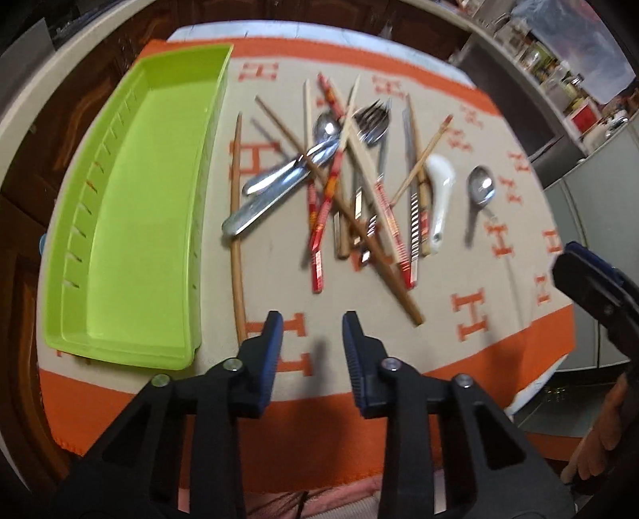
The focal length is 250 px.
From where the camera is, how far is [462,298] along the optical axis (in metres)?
0.196

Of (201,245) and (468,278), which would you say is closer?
(201,245)

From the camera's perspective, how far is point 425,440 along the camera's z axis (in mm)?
46

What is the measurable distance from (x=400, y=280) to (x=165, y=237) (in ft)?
0.597

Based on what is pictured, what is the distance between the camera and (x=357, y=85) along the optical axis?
25.7 centimetres

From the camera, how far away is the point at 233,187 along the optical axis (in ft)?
0.591

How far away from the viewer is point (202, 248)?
16.3 centimetres

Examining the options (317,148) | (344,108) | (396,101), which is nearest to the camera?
(317,148)

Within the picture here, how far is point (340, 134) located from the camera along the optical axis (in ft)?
0.668

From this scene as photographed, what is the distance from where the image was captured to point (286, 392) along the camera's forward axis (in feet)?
0.483

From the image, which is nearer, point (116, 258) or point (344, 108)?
point (116, 258)

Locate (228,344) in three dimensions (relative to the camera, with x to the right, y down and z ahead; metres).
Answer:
(-0.060, 0.057, 0.149)

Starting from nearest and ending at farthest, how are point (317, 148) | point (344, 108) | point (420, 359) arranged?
point (420, 359), point (317, 148), point (344, 108)

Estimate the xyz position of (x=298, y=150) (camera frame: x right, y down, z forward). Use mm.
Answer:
(-18, -91, 192)

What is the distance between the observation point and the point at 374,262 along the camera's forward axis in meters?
0.187

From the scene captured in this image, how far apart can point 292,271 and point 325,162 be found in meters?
0.099

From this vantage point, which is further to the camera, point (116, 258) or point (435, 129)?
point (435, 129)

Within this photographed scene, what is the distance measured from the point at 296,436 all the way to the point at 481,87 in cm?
108.9

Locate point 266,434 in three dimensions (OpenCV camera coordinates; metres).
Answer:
(-0.035, 0.120, 0.134)

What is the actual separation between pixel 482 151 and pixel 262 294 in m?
0.358

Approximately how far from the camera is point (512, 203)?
263mm

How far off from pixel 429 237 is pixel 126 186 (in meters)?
0.273

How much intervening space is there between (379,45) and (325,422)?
0.580m
